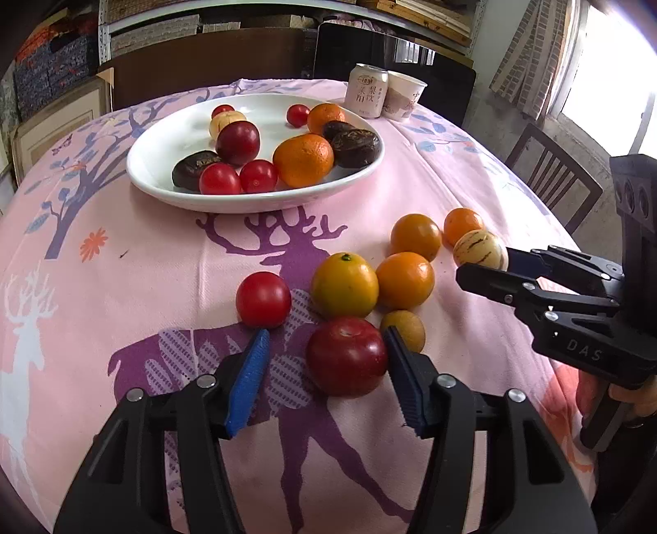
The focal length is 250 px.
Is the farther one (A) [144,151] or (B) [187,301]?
(A) [144,151]

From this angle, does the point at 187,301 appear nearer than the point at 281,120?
Yes

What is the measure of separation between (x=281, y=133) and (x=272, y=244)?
17.3 centimetres

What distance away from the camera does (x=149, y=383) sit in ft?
0.33

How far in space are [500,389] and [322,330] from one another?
0.436 ft

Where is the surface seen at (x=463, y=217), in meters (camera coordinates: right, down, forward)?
(0.114, -0.043, 0.183)

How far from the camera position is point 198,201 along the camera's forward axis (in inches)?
5.35

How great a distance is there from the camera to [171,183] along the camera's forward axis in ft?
0.59

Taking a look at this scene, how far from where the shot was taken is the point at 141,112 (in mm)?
293

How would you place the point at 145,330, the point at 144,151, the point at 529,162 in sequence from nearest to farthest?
1. the point at 145,330
2. the point at 144,151
3. the point at 529,162

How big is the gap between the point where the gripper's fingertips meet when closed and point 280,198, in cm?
8.4

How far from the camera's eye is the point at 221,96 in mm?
338

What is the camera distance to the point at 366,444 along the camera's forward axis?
10.4 centimetres

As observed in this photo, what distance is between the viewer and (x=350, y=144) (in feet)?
0.60

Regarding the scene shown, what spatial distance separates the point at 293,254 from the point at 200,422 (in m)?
0.12

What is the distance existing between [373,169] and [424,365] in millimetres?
151

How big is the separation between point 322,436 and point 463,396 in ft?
0.24

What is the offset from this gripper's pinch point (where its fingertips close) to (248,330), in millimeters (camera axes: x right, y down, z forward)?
(-41, -2, 1)

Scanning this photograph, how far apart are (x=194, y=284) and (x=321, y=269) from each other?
79 millimetres

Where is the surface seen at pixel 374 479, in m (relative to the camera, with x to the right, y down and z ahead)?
(0.025, 0.105, 0.092)

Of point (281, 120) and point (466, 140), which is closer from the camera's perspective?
point (281, 120)

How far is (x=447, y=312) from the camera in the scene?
0.16 meters

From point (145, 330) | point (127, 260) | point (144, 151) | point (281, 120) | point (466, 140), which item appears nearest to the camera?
point (145, 330)

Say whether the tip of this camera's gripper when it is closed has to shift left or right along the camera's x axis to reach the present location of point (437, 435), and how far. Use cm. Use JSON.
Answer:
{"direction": "right", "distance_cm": 3.5}

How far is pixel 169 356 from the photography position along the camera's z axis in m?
0.11

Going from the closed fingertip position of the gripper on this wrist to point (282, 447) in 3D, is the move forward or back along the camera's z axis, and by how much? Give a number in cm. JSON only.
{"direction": "back", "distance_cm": 3.2}

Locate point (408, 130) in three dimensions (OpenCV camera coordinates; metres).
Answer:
(0.134, -0.224, 0.344)
